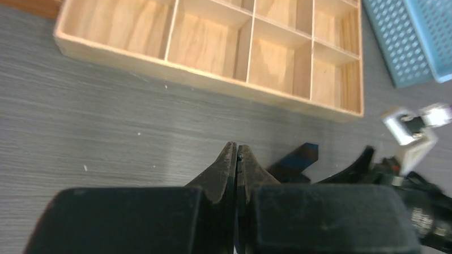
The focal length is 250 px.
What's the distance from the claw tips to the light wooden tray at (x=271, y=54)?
Something like 298 mm.
